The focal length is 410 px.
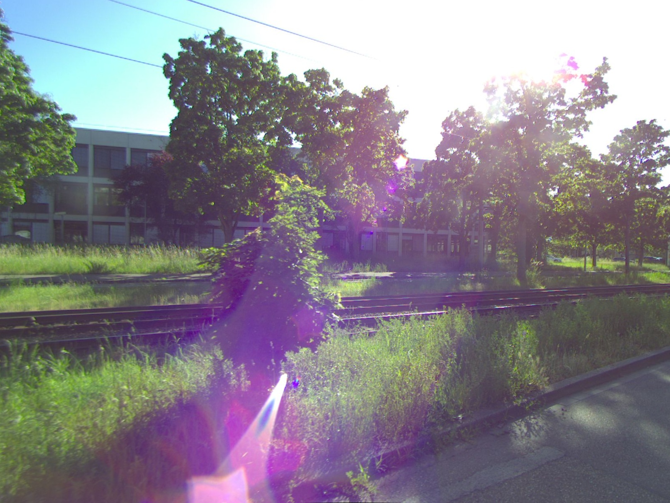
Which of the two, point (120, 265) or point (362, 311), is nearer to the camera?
point (362, 311)

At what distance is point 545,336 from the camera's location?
5.63m

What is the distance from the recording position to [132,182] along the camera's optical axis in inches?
1849

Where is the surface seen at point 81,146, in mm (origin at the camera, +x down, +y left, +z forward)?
(-10743, 27140, 45779)

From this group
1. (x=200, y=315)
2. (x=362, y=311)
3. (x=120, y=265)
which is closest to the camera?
(x=200, y=315)

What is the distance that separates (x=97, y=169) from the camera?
4636cm

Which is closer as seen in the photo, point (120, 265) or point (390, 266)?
point (120, 265)

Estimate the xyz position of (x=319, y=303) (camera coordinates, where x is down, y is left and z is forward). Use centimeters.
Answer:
(45, 13, 373)

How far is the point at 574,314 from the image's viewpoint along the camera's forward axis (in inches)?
238

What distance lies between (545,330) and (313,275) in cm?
374

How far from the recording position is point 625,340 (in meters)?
6.39

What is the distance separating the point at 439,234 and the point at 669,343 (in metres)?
50.1

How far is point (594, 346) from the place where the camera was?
5911 millimetres

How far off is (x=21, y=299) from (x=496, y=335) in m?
11.1

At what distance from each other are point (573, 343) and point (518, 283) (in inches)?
559

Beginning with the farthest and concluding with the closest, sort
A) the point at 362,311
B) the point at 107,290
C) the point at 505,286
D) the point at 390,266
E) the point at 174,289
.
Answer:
the point at 390,266
the point at 505,286
the point at 174,289
the point at 107,290
the point at 362,311

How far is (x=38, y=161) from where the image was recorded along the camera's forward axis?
23949 millimetres

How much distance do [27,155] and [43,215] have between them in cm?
2415

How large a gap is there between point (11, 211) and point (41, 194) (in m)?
3.20

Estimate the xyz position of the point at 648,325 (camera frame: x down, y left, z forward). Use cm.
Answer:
(126, -554, 698)

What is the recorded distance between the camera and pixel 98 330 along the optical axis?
7.99m

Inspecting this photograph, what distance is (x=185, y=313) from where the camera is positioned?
10.7m

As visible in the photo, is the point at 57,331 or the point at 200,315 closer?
the point at 57,331
